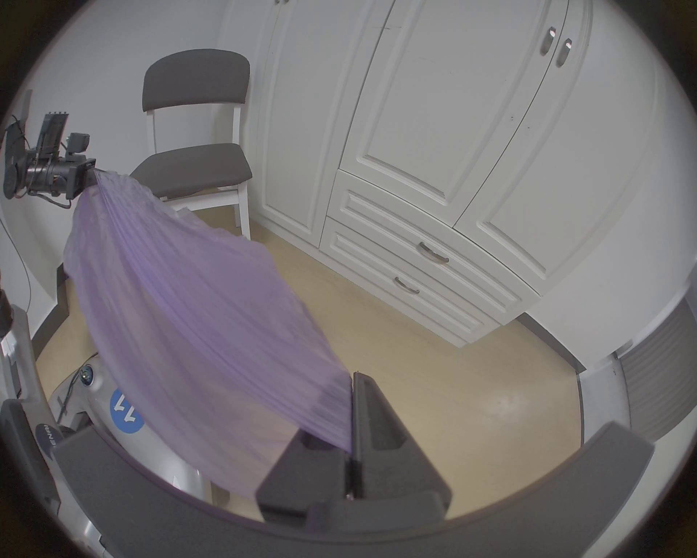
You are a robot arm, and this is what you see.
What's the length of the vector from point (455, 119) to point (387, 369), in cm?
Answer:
About 79.4 centimetres
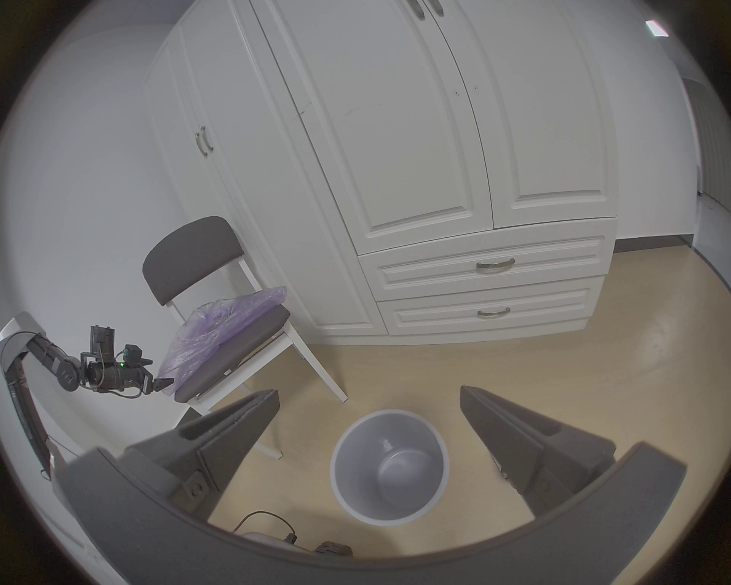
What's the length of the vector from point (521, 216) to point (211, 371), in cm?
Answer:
About 85.5 centimetres
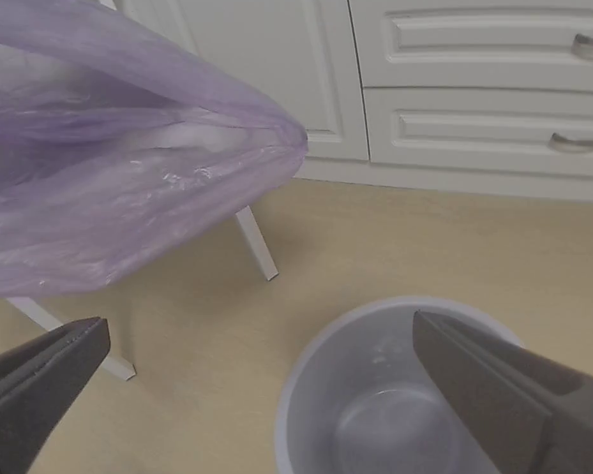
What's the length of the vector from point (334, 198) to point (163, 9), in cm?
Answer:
About 56.3 centimetres
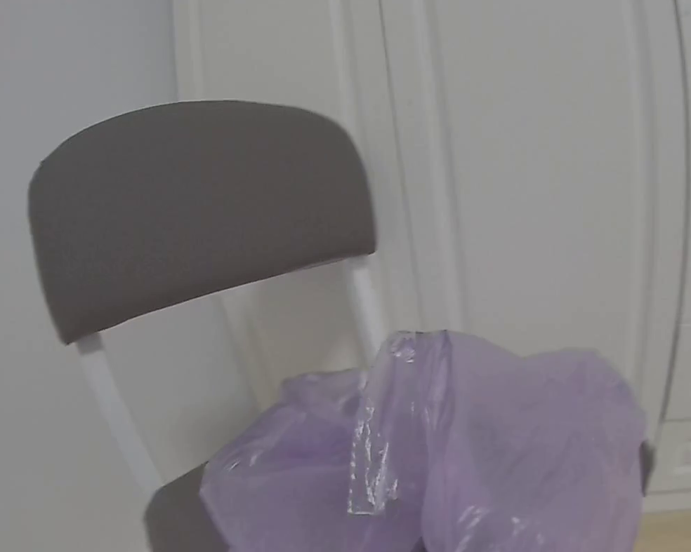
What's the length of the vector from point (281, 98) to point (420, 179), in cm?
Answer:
About 26.3 centimetres
